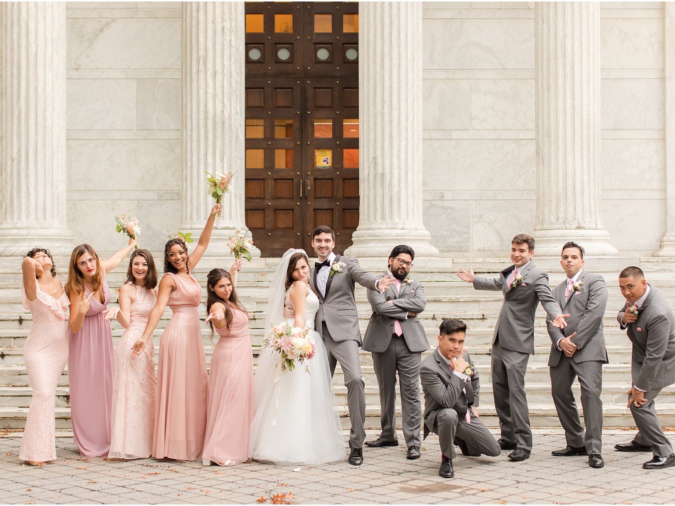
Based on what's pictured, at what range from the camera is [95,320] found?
848cm

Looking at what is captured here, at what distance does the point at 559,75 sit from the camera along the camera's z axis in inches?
534

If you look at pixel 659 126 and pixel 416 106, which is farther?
pixel 659 126

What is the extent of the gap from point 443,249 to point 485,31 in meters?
4.15

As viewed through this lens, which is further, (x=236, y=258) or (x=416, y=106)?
(x=416, y=106)

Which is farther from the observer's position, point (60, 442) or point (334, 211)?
point (334, 211)

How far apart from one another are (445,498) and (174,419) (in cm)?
269

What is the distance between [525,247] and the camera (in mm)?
8332

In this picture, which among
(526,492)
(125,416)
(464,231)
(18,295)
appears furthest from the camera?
(464,231)

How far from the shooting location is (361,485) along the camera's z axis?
6972 mm

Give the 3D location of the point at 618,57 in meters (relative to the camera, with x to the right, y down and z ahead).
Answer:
(5.21, -3.62, 16.35)

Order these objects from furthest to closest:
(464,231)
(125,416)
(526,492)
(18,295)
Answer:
(464,231) → (18,295) → (125,416) → (526,492)

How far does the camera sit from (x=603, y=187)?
16.3 metres

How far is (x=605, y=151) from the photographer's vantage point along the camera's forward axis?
16.3 metres

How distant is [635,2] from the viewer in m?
16.4

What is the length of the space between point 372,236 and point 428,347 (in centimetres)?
499

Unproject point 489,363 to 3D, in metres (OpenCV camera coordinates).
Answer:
(1.82, 1.32, 10.56)

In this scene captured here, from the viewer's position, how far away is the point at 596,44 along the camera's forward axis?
13.7 metres

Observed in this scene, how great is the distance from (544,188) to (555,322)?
6.19 meters

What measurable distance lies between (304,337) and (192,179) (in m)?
6.23

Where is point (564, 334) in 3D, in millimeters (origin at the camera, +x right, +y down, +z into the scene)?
(2098, 754, 8144)

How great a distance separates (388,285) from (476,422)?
1.44 m

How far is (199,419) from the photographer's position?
8.10 m
